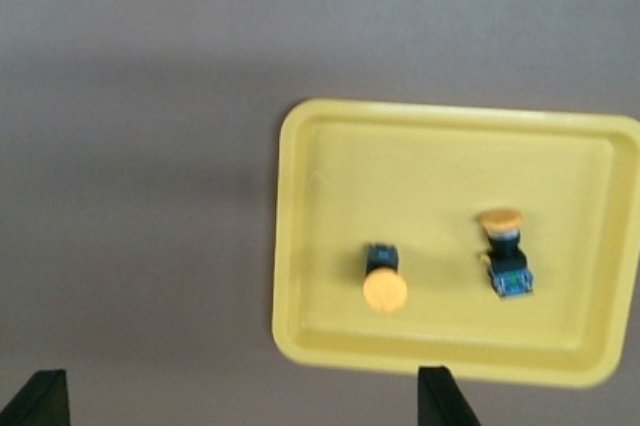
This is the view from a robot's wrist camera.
The yellow tray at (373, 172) lies roughly 42.2 centimetres from the fingertips.
